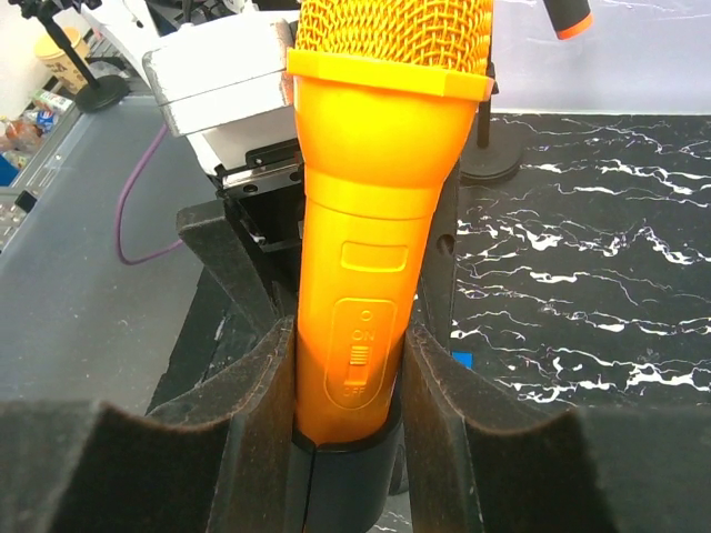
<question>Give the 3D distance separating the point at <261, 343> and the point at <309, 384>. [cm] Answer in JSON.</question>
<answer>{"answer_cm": 2.1}</answer>
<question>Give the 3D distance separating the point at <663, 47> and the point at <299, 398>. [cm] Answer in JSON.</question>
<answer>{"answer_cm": 72.3}</answer>
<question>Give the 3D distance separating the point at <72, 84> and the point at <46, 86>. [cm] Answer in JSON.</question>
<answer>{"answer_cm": 18.2}</answer>
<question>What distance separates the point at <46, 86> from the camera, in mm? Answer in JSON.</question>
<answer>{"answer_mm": 2274}</answer>
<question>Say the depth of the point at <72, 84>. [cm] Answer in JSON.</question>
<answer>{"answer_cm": 222.4}</answer>
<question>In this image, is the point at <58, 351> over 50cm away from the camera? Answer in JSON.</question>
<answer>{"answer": true}</answer>
